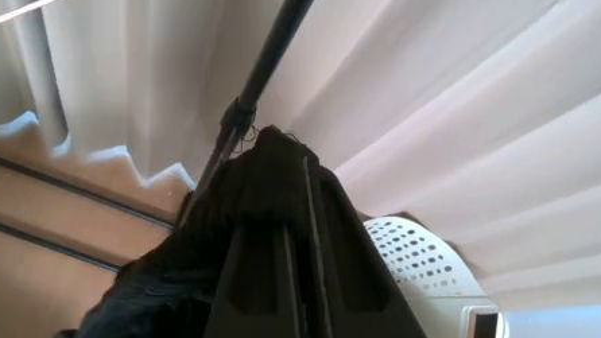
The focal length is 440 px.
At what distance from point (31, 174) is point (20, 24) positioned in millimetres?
544

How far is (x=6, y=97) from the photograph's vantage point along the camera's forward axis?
1077 millimetres

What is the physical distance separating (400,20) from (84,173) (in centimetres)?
97.7

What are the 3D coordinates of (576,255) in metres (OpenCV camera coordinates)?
(0.583, 0.185, 0.976)

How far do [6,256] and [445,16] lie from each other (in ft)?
3.71

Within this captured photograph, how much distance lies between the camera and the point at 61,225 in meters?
1.13

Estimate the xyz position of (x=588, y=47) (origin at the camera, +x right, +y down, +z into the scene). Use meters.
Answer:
(0.339, -0.143, 0.560)

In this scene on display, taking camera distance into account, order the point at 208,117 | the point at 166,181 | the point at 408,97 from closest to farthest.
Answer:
the point at 408,97
the point at 208,117
the point at 166,181

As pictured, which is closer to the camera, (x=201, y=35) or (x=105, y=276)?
(x=201, y=35)

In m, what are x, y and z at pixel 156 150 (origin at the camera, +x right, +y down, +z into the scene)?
(-0.363, -0.047, 1.089)

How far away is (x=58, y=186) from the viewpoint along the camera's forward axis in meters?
1.16

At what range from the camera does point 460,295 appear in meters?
1.17

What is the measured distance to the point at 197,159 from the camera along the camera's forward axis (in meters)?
1.16

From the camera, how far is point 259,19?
0.67 meters

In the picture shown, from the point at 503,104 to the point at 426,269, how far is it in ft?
2.25

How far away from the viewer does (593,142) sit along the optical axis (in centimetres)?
68.4

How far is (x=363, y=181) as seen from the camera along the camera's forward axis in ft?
3.36

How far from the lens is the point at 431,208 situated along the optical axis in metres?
1.05

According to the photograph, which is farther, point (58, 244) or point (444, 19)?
point (58, 244)

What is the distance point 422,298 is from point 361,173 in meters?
0.52

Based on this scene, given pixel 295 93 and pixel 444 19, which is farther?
pixel 295 93

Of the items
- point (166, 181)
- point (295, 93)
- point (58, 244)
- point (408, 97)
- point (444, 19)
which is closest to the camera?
point (444, 19)

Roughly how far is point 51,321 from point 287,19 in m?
1.05
